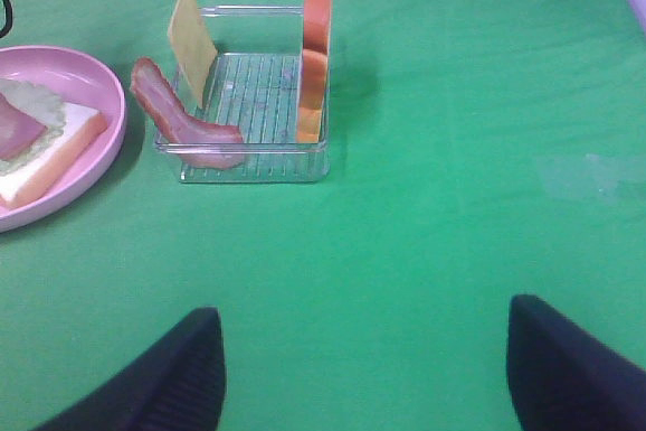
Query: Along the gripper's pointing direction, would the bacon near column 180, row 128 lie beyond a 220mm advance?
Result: Yes.
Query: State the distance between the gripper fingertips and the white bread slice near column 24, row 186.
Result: Approximately 407mm.
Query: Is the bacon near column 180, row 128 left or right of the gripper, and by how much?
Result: 134mm left.
